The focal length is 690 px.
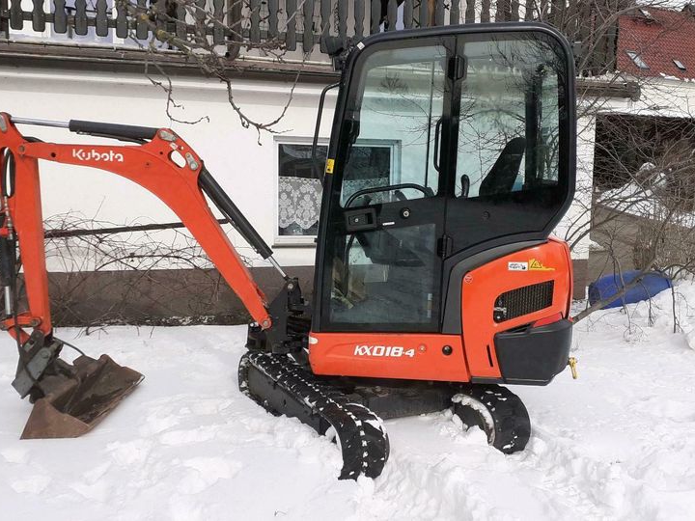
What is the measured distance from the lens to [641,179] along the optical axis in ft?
20.6

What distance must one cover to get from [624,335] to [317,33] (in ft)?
14.5

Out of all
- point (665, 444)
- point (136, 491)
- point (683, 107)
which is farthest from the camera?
point (683, 107)

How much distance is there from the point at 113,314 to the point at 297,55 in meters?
3.64

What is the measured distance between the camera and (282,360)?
4.40 m

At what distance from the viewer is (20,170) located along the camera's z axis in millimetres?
4000

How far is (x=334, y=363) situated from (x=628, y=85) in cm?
522

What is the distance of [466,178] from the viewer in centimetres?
367

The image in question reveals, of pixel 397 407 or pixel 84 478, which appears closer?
pixel 84 478

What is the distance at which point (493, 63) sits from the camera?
367 centimetres

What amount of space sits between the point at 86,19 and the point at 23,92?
2.95 feet

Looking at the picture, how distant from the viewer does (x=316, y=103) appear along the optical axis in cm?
726

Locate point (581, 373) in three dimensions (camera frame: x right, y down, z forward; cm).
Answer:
(186, 90, 542)

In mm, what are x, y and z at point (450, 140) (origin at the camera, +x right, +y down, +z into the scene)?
(549, -641, 3653)

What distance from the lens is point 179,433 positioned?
390cm

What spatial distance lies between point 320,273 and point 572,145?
1.52m

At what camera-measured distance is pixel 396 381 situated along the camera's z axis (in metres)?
4.04

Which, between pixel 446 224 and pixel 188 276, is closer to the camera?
pixel 446 224

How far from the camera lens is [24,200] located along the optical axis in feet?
13.2

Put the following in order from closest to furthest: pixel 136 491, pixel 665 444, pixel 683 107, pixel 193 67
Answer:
pixel 136 491, pixel 665 444, pixel 193 67, pixel 683 107

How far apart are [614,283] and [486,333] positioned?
4226 mm

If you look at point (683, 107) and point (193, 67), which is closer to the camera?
point (193, 67)

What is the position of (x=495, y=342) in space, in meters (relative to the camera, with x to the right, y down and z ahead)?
(0.80, 0.44, 3.69)
